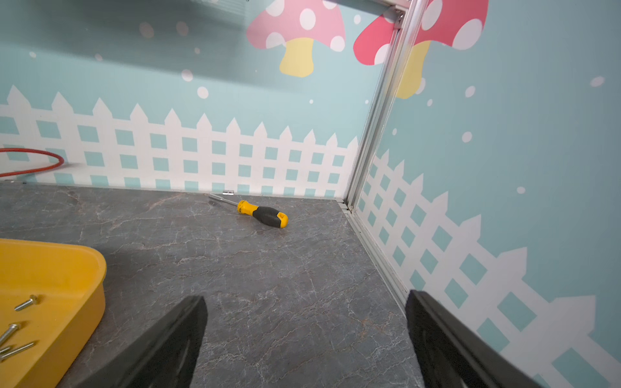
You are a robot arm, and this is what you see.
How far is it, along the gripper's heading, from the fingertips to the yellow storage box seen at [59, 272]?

Approx. 12.0 cm.

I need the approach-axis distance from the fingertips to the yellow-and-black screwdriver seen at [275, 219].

Approx. 30.2 cm.

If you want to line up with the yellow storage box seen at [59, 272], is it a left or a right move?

Left.

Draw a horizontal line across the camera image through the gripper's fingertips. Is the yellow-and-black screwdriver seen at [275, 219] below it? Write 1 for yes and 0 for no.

0.

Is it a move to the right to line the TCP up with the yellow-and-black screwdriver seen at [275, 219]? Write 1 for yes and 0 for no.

0

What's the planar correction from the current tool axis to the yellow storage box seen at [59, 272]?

28.9 cm left; 10.8 cm down.

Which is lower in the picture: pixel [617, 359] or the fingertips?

Pixel [617, 359].

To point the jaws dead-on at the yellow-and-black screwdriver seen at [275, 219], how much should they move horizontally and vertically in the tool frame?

6.6 cm left; 15.9 cm down.

